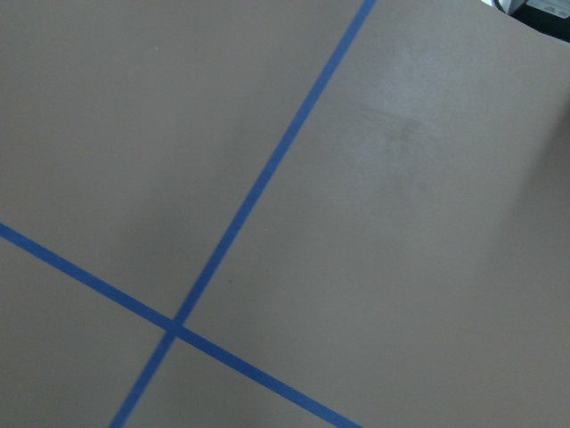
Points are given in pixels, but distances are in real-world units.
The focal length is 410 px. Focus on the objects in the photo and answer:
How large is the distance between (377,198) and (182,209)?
17.4 centimetres

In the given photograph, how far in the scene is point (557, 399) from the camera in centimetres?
35.7

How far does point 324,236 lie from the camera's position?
1.195 ft

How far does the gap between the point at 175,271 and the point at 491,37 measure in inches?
14.39

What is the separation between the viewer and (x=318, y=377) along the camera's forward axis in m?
0.351

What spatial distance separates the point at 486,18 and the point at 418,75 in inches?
3.57

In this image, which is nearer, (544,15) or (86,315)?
(86,315)

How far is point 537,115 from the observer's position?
38.5cm

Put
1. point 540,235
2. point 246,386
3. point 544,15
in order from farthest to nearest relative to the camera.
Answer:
point 544,15
point 540,235
point 246,386

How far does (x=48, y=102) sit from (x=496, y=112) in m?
0.409

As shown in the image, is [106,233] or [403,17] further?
[403,17]

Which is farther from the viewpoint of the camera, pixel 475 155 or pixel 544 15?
pixel 544 15

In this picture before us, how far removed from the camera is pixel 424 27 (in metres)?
0.390

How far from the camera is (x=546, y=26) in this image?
484 mm

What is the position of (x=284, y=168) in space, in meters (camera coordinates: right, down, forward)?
(-0.001, -0.039, 0.370)

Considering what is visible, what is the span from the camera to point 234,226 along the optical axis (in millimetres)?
362

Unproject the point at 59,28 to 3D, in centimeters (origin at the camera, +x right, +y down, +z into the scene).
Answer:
(-20.7, -16.9, 37.5)

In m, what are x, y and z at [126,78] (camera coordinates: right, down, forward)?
(-0.145, -0.122, 0.373)

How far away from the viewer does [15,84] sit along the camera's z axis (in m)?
0.368

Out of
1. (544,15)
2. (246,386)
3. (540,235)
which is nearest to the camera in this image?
(246,386)

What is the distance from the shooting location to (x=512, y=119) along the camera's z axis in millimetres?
383

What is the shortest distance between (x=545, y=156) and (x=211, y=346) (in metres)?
0.347

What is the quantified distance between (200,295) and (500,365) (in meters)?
0.268
